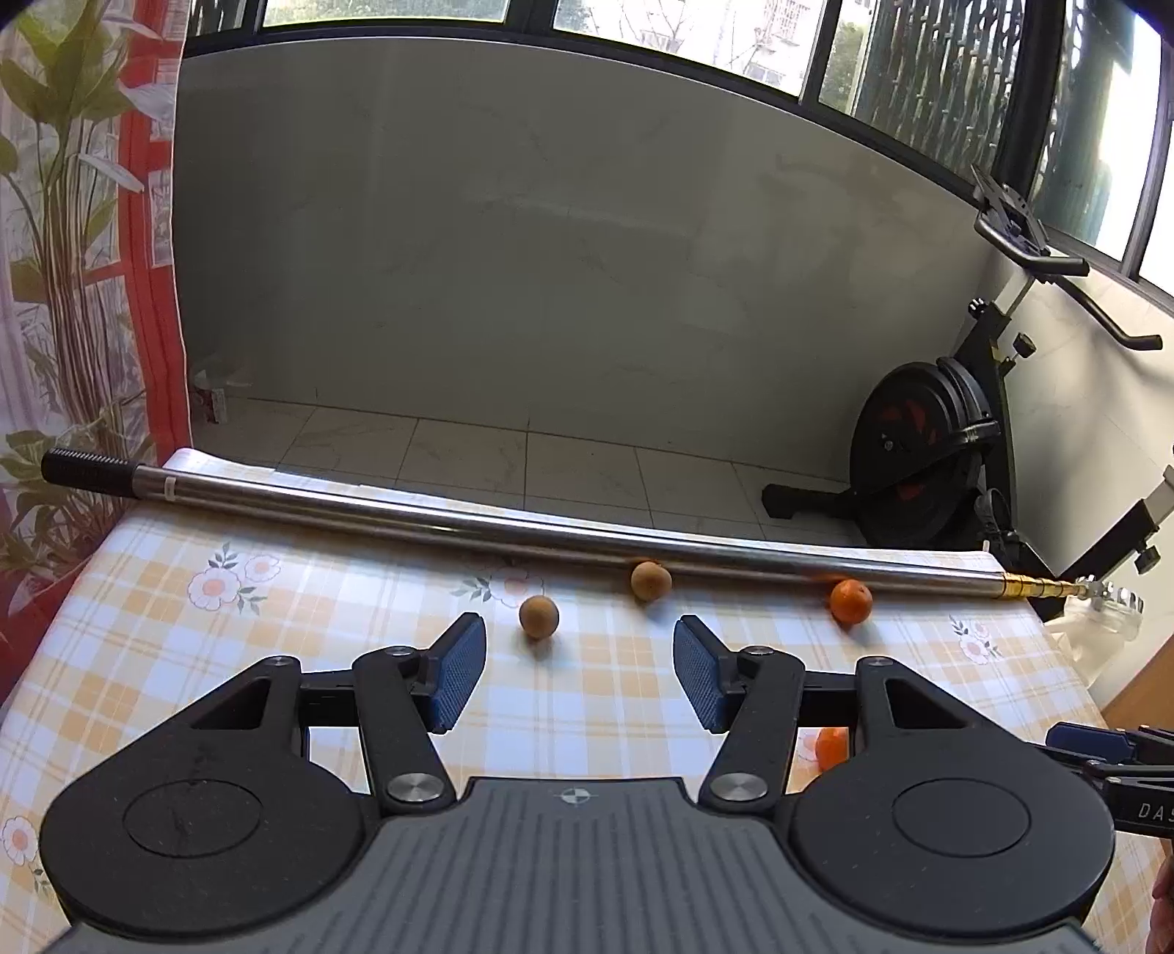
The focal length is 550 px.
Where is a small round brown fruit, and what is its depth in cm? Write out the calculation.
Pixel: (536, 614)
Opposite edges: (538, 595), (538, 640)
Apparent span = 640 − 595 = 45 px
True span ≈ 2.8 cm
Distance = focal length × true span ÷ apparent span = 550 × 2.8 ÷ 45 = 34.2 cm
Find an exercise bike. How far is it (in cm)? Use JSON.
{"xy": [931, 461], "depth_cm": 104.5}
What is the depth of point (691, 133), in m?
1.013
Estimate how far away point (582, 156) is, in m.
1.044
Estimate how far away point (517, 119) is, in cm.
98.3
